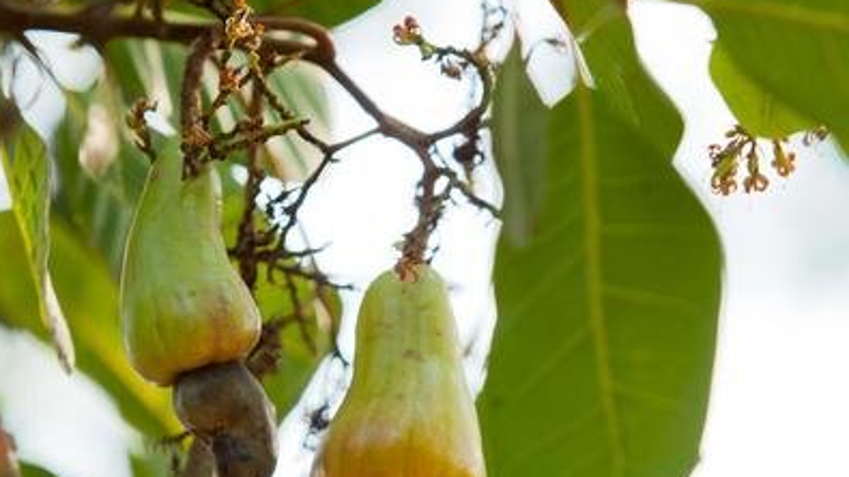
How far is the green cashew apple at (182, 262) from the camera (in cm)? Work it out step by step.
Endpoints: (163, 137), (236, 361)
Physical size: about 6.1 cm
Apparent size = sqrt((236 - 163)^2 + (361 - 137)^2) = 236 px
Focal length: about 6310 px
Depth = focal length * physical size / apparent size = 6310 * 6.1 / 236 = 163.1 cm
